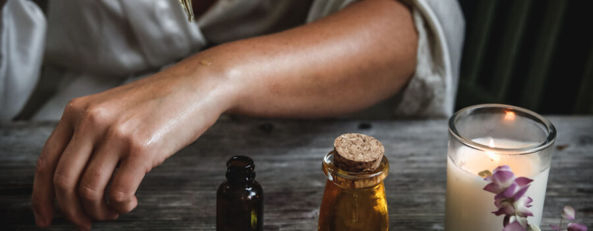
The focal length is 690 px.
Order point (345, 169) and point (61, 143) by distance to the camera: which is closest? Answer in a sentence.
Comparing how far point (345, 169) and point (61, 143) are from the camera, the nearer is point (345, 169).
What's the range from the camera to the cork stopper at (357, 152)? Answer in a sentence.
The picture puts the cork stopper at (357, 152) at a depth of 39.1 centimeters.
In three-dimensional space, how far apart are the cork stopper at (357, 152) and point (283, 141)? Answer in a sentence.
The estimated distance from point (283, 141) to the cork stopper at (357, 152) is 19.9 centimeters.
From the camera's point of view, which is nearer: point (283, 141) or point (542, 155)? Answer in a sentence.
From the camera's viewpoint, the closer of point (283, 141) and point (542, 155) is point (542, 155).
